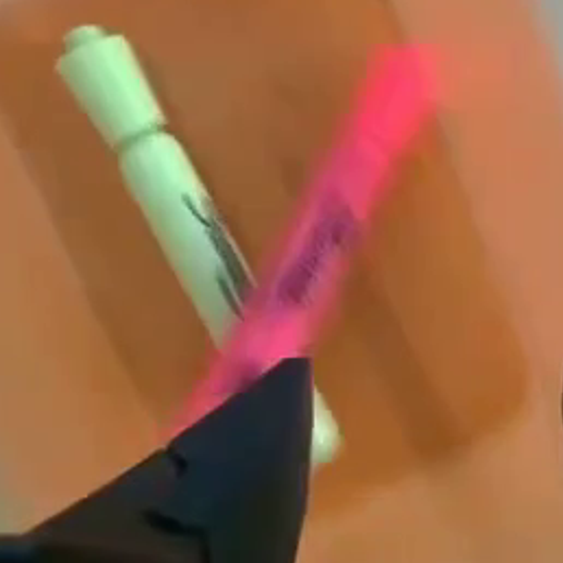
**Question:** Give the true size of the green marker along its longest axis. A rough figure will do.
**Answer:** 8 cm

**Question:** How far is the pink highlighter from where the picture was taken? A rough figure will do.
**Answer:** 18 cm

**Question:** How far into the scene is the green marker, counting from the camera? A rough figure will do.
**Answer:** 17 cm

